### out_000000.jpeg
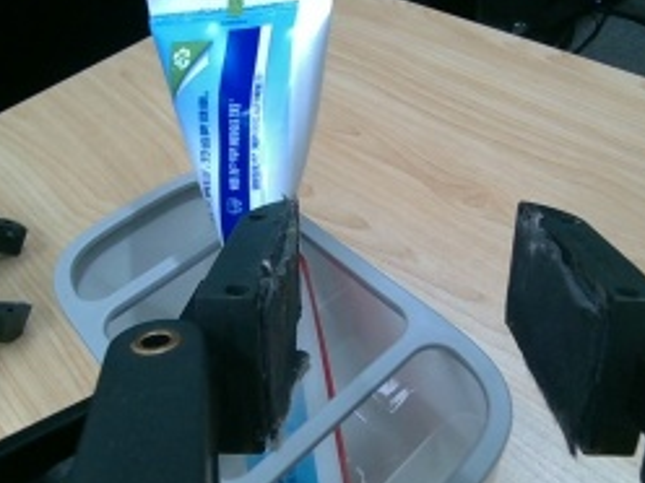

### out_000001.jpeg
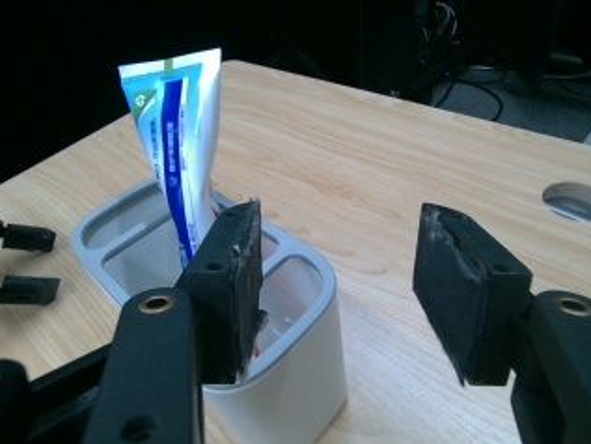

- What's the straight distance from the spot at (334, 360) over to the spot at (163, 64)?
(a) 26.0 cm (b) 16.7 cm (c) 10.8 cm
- (b)
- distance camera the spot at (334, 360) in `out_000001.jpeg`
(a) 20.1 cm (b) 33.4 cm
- (a)
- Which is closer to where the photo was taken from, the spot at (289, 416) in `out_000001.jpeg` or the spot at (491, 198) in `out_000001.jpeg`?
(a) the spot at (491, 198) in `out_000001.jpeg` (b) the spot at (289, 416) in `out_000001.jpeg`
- (b)
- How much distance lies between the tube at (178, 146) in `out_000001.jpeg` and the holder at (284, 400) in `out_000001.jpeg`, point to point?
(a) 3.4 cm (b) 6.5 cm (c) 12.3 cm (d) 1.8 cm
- (c)
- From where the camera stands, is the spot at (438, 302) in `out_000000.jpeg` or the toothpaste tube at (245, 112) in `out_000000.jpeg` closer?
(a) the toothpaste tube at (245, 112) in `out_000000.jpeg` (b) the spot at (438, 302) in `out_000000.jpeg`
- (a)
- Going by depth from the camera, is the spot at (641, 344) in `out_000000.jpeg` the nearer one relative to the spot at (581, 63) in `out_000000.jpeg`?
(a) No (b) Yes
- (b)
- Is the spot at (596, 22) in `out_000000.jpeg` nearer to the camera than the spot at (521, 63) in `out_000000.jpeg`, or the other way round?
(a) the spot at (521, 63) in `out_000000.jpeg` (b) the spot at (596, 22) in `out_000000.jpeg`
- (a)
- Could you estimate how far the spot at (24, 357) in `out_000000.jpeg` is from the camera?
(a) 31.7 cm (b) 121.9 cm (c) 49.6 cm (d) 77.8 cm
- (a)
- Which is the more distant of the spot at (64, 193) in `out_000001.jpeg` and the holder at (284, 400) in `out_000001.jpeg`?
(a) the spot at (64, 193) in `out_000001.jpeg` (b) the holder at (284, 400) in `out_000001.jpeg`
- (a)
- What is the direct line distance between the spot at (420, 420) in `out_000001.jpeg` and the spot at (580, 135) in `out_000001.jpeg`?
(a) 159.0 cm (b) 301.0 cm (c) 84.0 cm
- (a)
